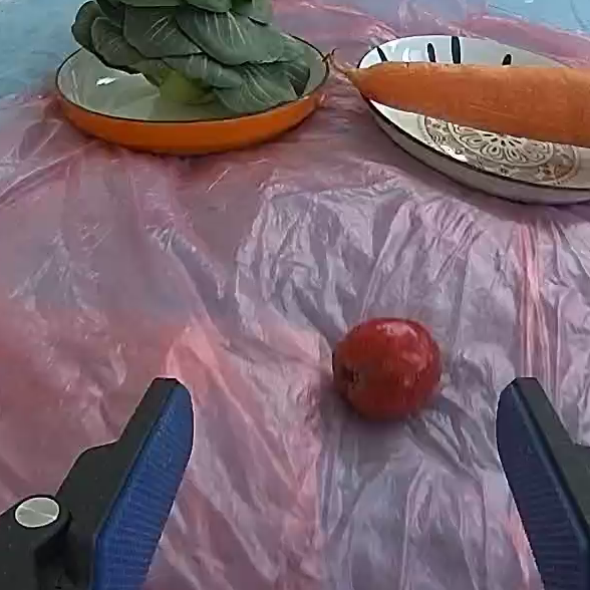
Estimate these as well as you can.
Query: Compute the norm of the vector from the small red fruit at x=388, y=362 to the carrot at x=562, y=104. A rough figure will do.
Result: around 21 cm
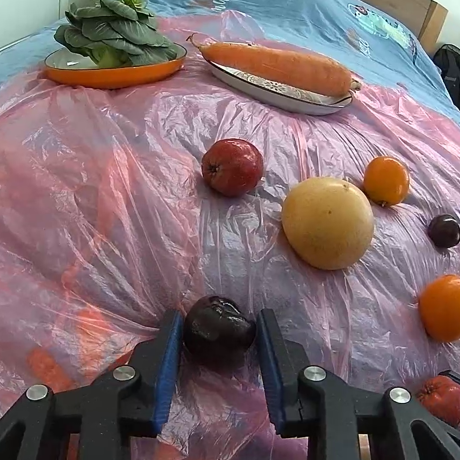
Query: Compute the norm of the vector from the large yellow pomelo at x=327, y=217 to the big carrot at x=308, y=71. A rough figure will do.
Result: around 24 cm
